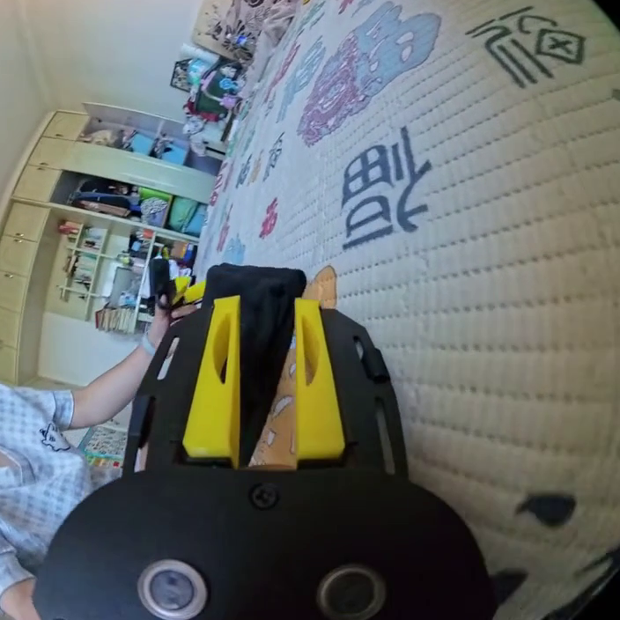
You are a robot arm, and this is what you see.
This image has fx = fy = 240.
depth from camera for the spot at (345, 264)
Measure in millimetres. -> Seen from the camera, the spot at (345, 264) lies at a depth of 124 millimetres.
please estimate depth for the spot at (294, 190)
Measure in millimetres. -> The spot at (294, 190) sits 193 millimetres from the camera.
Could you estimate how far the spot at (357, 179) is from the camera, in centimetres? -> The depth of the spot at (357, 179) is 12.6 centimetres.
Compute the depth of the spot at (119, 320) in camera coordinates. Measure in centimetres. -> Seen from the camera, the spot at (119, 320) lies at a depth of 188.9 centimetres.
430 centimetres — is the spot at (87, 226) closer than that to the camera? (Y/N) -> Y
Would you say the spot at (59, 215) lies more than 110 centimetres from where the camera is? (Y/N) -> Y
